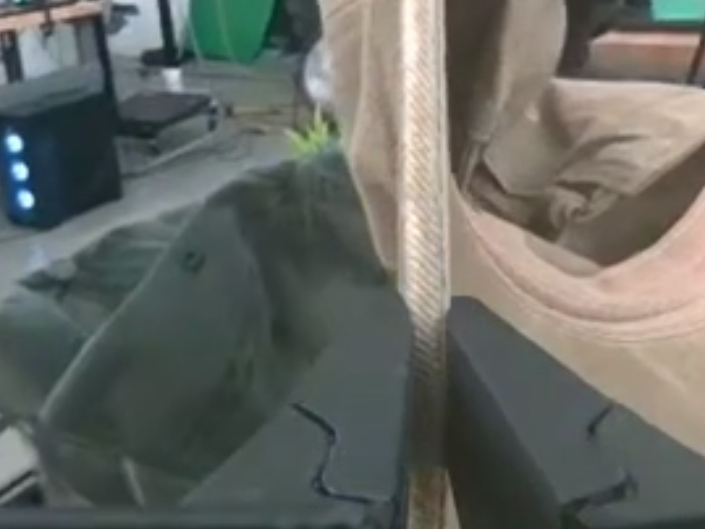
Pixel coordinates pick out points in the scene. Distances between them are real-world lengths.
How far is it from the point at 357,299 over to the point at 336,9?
Roughly 0.279 m

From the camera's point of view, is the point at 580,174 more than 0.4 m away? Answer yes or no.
No

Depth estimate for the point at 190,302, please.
Roughly 0.327 m

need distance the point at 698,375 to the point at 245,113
Roughly 4.707 m

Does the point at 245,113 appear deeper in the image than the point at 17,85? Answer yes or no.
Yes

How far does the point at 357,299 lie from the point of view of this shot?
Roughly 0.404 m

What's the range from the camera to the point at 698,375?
Roughly 0.150 m

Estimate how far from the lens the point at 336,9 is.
Roughly 0.131 m

